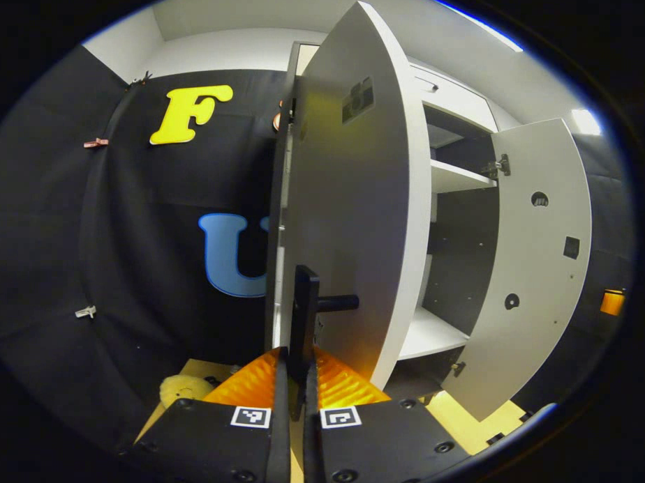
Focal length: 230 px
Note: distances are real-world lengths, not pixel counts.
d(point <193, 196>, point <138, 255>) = 31.2 centimeters
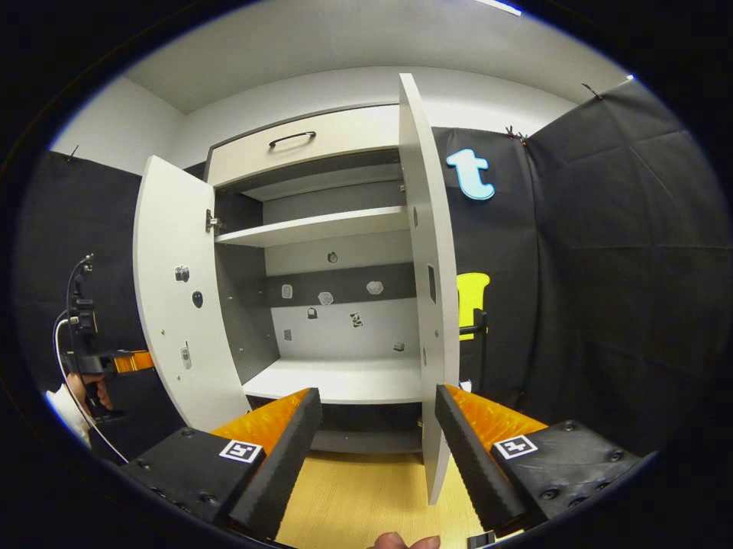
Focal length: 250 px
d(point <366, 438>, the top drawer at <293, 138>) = 99.8 centimeters
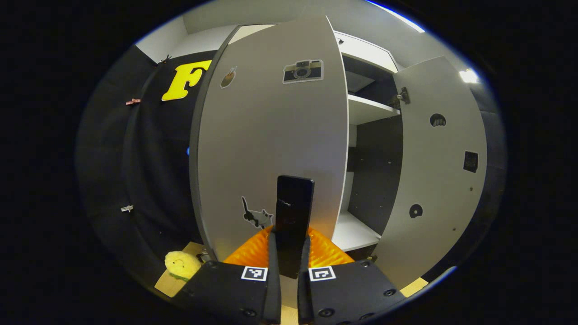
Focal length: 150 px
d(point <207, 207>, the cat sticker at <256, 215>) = 6.3 centimeters
